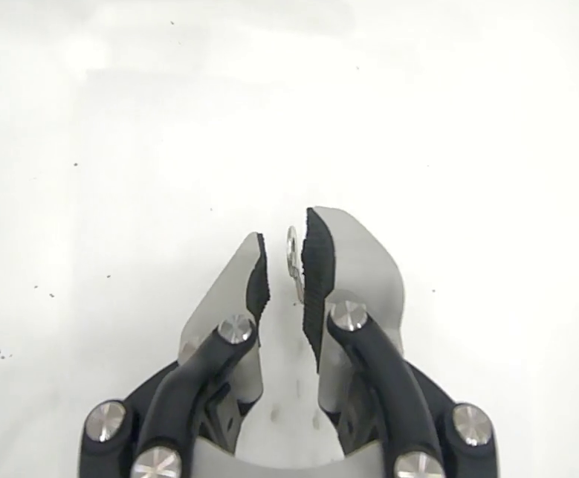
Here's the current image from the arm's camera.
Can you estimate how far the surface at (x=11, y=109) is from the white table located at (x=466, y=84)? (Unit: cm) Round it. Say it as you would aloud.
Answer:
Twenty-two centimetres
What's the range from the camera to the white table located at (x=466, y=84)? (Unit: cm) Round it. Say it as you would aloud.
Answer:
Eighteen centimetres
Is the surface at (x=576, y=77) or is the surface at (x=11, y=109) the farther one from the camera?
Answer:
The surface at (x=576, y=77)
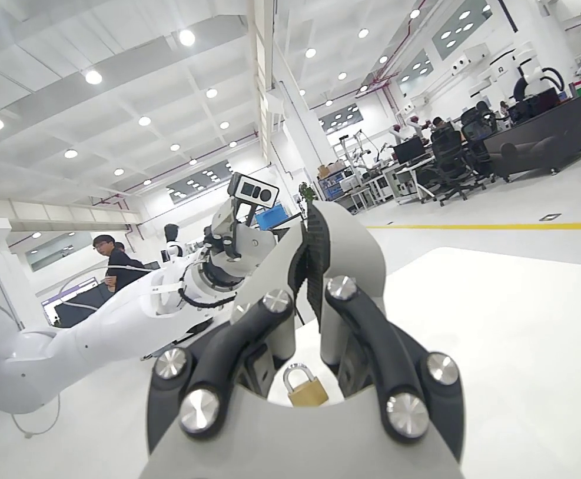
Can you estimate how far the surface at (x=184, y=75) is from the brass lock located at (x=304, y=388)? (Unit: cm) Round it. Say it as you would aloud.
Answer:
Four hundred seventy-three centimetres
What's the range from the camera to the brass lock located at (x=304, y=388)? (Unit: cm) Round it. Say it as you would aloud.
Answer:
Thirty-eight centimetres
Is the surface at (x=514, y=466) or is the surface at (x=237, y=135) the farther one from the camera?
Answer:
The surface at (x=237, y=135)
